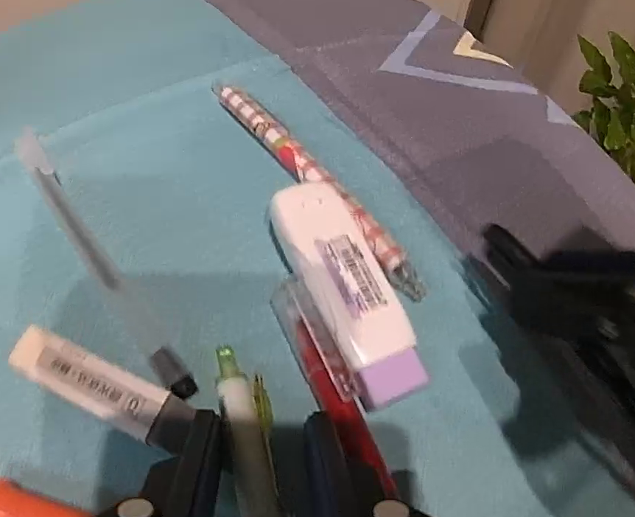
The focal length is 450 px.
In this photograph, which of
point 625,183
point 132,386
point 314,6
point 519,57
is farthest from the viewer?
point 519,57

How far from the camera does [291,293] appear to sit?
14.6 cm

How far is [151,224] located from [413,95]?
0.500 feet

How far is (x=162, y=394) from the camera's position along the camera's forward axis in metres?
0.114

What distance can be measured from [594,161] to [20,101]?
12.85 inches

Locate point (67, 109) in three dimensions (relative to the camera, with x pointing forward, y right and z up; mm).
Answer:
(198, -125, 81)

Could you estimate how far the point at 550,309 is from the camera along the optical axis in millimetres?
119

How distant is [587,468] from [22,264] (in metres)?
0.217

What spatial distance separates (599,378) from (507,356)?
0.035 m

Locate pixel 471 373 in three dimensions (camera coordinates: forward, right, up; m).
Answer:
(0.140, 0.052, -0.037)

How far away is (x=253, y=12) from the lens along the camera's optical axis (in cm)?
27.3

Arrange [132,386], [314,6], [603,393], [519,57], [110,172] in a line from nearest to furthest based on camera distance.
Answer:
[132,386] → [603,393] → [110,172] → [314,6] → [519,57]

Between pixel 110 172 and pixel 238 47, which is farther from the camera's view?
pixel 238 47

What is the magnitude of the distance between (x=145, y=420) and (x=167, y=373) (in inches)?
0.74

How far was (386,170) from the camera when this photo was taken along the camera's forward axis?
191 mm

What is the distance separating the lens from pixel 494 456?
0.124 meters

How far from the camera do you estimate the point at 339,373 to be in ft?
0.417

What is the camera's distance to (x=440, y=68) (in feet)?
0.824

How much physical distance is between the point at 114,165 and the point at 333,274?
10.9cm

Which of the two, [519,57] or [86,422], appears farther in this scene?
[519,57]

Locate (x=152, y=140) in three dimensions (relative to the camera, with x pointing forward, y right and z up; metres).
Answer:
(0.187, -0.072, 0.054)

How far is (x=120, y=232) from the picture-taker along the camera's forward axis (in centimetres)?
15.7

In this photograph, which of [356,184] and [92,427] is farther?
[356,184]
